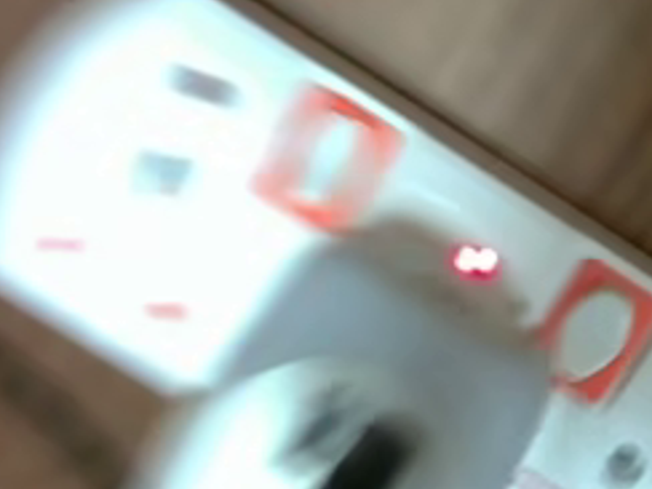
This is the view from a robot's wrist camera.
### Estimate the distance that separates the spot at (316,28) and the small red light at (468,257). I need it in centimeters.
around 5.6 cm

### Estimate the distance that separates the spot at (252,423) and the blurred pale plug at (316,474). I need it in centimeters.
around 1.2 cm

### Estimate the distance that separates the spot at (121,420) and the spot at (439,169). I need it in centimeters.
around 10.3 cm

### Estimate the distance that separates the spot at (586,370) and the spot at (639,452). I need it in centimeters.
around 1.8 cm

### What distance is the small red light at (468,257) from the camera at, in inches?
around 5.8 in

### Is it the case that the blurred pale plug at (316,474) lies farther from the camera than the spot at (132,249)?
no

